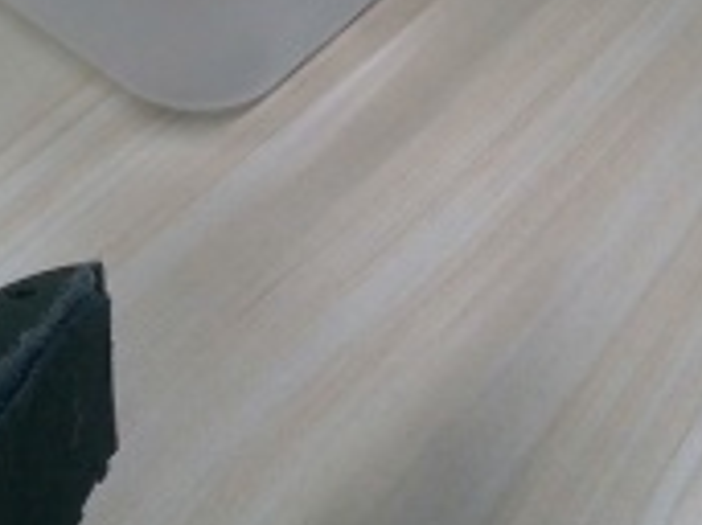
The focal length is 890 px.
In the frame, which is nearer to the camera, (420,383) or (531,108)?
(420,383)

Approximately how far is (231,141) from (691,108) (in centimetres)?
11.2

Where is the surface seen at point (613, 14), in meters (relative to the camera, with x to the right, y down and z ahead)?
(0.068, -0.064, 0.230)

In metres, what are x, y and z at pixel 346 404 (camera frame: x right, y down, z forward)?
(-0.001, 0.026, 0.166)

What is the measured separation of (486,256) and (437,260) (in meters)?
0.01

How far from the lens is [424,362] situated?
6.78 inches

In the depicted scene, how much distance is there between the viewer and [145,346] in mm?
167

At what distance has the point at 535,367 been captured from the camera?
0.573 feet

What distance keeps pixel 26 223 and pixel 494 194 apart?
9.7 cm

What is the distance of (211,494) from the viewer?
154mm

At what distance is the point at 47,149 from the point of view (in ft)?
0.61

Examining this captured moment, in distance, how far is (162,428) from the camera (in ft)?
0.52

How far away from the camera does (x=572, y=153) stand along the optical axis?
8.04 inches

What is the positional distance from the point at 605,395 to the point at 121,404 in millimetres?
92

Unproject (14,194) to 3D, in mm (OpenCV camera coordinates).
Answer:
(-68, -14, 179)

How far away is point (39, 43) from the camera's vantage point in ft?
0.65

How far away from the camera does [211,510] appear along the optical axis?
153 millimetres

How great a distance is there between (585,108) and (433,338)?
74 mm

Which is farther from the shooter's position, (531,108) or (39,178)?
(531,108)

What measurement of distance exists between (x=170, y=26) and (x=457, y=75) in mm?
77

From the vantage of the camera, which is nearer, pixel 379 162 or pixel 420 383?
pixel 420 383
